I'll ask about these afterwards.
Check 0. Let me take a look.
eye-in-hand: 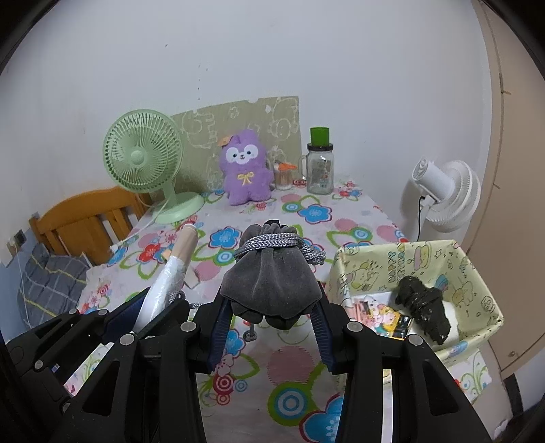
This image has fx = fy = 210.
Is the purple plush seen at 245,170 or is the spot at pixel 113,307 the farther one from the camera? the purple plush seen at 245,170
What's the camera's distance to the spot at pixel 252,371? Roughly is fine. 22 cm
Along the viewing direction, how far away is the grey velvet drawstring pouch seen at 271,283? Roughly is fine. 10 cm
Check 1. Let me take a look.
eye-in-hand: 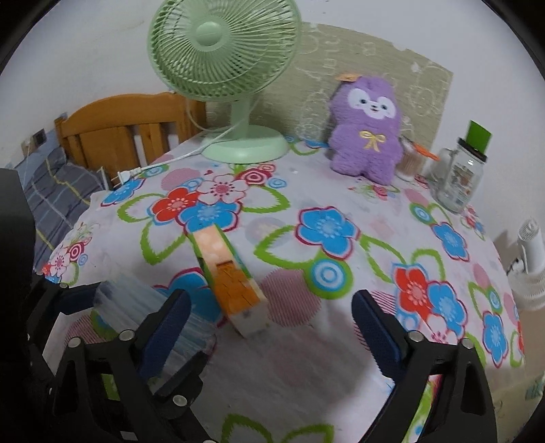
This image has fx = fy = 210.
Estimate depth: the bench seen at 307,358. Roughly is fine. 13 cm
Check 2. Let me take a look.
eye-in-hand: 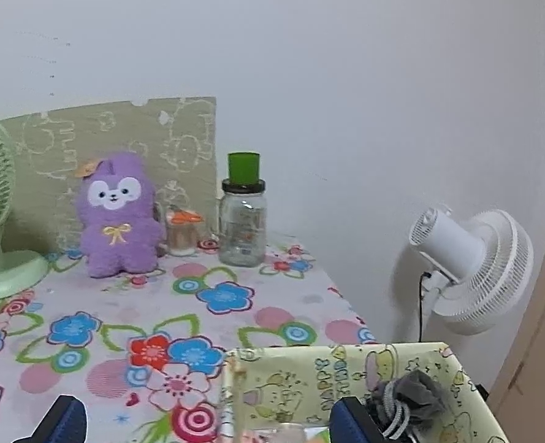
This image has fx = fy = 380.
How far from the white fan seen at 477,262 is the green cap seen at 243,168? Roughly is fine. 51 cm
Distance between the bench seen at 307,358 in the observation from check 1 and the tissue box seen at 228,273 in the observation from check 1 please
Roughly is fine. 9 cm
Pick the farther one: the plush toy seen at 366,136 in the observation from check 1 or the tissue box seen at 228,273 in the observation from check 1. the plush toy
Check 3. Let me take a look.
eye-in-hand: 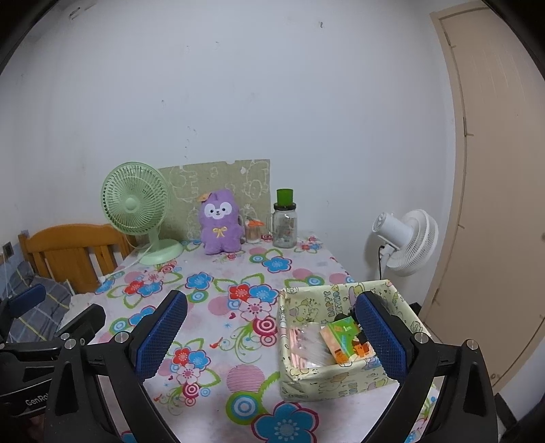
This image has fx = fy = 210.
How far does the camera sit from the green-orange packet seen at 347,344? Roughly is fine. 23 cm
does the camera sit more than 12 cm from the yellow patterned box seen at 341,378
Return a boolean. true
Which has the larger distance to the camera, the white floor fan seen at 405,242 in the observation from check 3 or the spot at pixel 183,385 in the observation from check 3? the white floor fan seen at 405,242 in the observation from check 3
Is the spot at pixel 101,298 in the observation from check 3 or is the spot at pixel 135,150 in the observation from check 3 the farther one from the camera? the spot at pixel 135,150 in the observation from check 3
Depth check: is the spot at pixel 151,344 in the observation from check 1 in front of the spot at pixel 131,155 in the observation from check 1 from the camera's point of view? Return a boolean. true
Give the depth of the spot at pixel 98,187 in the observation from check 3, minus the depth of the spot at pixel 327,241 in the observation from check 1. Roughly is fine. 41 cm
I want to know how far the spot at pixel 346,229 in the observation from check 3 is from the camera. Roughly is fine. 86 cm
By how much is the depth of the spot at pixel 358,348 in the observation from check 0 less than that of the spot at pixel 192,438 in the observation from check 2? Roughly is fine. 23 cm
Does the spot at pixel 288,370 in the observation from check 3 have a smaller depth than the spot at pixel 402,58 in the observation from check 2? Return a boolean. true
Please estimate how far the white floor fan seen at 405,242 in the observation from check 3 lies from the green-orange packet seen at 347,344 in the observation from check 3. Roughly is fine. 65 cm
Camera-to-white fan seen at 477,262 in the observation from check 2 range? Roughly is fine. 71 cm
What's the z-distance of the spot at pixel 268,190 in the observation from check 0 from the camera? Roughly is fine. 58 cm
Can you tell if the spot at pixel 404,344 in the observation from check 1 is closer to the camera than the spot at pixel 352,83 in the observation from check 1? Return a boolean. true
